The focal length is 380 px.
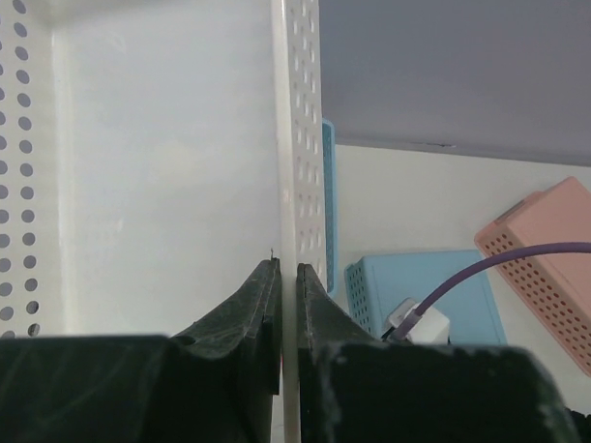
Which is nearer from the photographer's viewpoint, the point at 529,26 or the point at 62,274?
the point at 62,274

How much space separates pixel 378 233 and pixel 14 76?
1.782 ft

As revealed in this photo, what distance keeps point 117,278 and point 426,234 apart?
0.554m

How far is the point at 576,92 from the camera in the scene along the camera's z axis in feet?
2.092

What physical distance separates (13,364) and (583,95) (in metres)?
0.835

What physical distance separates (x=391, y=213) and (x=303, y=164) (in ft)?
1.838

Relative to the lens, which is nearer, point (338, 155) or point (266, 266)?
point (266, 266)

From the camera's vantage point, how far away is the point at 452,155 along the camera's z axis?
29.87 inches

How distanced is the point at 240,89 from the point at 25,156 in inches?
5.64

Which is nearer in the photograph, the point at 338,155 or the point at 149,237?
the point at 149,237

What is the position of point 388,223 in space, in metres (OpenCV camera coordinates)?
(0.165, 0.004, 0.675)

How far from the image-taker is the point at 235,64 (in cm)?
21.5

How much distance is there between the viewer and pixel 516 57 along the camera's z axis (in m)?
0.575

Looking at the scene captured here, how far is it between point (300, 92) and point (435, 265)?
1.549ft

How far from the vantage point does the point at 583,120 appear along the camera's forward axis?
0.701 meters

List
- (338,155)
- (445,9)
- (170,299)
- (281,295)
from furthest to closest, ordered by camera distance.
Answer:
(338,155)
(445,9)
(170,299)
(281,295)

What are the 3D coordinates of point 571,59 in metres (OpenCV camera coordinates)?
(0.424, -0.249, 0.577)

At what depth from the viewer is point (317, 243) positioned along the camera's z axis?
167 mm

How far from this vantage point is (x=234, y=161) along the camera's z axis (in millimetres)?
215

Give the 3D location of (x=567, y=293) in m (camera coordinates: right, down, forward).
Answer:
(0.416, 0.110, 0.570)

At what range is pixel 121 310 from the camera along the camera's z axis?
0.783 ft

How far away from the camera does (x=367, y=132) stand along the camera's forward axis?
2.436 feet

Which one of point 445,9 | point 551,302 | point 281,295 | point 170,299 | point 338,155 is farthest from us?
point 338,155
